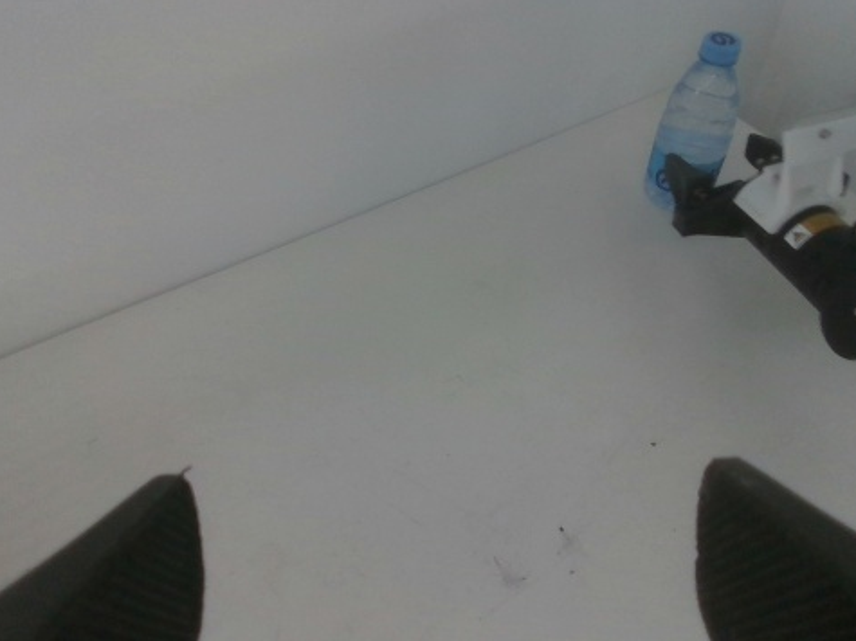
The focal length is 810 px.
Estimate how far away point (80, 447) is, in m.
0.59
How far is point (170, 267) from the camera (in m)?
0.68
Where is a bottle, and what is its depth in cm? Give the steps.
Position in the image: (696, 128)
Edge pixels: (666, 110), (732, 132)
Apparent span = √((732 - 666)² + (132 - 110)²) = 70 px
Actual span ≈ 6.1 cm
Distance from the camera = focal length × actual span / apparent span = 810 × 6.1 / 70 = 70.6 cm
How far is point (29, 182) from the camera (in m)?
0.56
